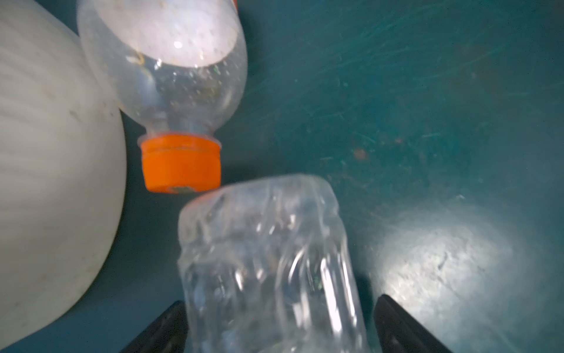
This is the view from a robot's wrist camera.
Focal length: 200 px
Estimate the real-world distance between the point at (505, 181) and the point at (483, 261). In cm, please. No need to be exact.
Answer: 4cm.
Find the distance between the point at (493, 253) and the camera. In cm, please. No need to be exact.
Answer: 9cm.
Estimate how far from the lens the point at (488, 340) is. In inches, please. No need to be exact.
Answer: 4in.
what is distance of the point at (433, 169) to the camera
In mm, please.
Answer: 97mm.
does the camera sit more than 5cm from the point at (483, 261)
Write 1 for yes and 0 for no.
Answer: 1
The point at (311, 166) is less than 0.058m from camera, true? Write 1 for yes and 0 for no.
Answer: 0
